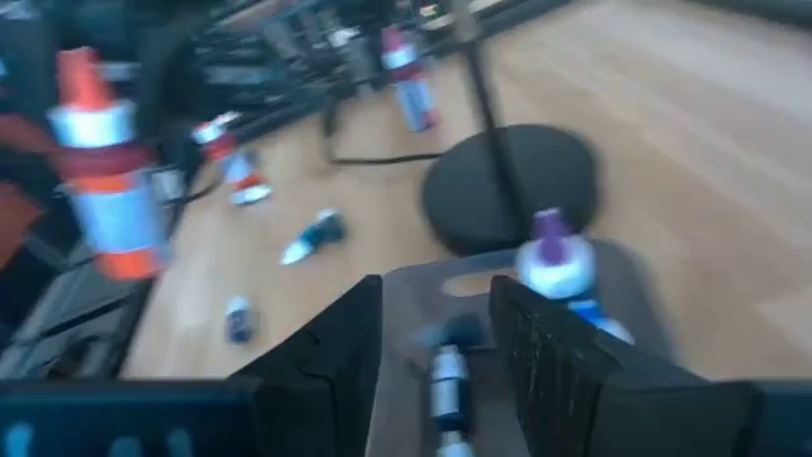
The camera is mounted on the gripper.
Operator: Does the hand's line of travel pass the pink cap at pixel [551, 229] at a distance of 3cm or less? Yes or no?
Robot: no
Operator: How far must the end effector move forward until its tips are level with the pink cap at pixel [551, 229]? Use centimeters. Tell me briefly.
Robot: 6.0cm.
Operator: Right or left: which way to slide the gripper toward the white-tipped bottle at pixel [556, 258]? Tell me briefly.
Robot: Right, no doubt.
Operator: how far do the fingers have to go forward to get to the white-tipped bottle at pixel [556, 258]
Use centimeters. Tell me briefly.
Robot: The white-tipped bottle at pixel [556, 258]: 6.1cm.
